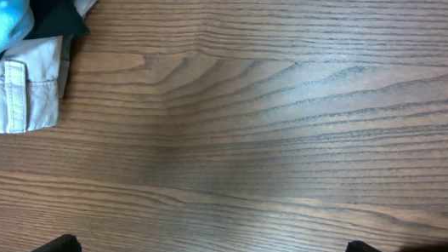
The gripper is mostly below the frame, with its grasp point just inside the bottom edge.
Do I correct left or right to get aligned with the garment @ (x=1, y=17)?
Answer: left
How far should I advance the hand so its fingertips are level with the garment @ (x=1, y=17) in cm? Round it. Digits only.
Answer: 10
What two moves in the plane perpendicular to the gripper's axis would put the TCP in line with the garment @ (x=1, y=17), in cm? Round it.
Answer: left: 12, up: 7
